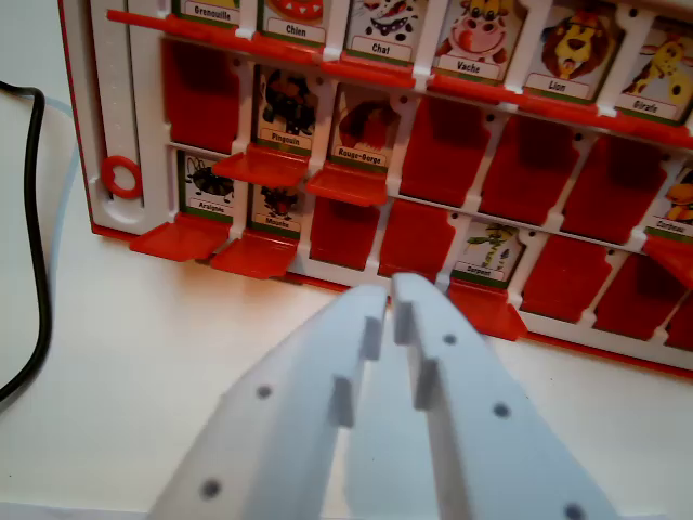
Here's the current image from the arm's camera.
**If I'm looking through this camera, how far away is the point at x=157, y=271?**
7.2 in

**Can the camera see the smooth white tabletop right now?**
Yes

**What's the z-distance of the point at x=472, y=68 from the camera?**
5.1 in

